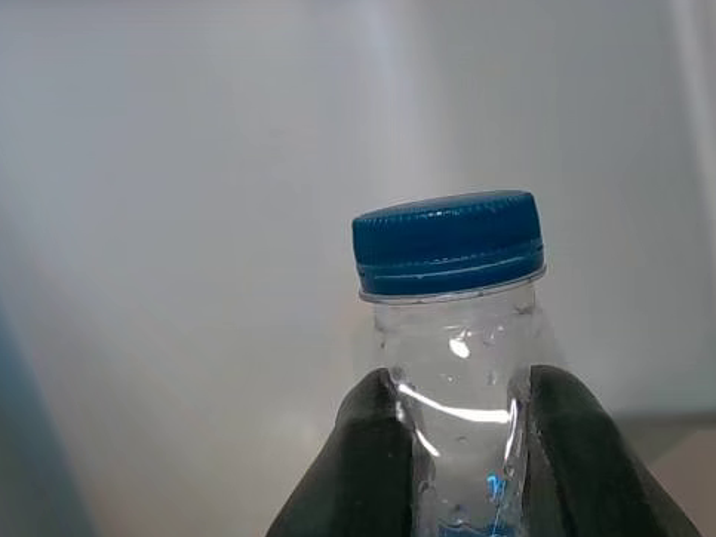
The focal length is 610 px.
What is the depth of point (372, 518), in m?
0.065
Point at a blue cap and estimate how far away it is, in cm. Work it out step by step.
Position in the image: (451, 242)
Edge pixels: (354, 259), (539, 233)
Span in pixels = √((539 - 354)² + (259 - 233)²) = 187 px
Real span ≈ 2.7 cm
Depth = focal length · real span / span in pixels = 610 · 2.7 / 187 = 8.8 cm
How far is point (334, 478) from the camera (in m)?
0.070
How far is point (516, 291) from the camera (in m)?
0.090
